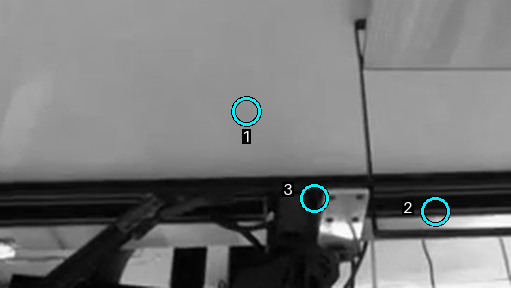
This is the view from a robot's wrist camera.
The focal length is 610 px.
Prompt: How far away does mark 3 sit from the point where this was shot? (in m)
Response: 0.671 meters.

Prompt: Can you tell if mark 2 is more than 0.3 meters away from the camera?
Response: Yes.

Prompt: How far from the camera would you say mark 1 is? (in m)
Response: 0.574 meters.

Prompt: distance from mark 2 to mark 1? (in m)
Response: 0.276 meters.

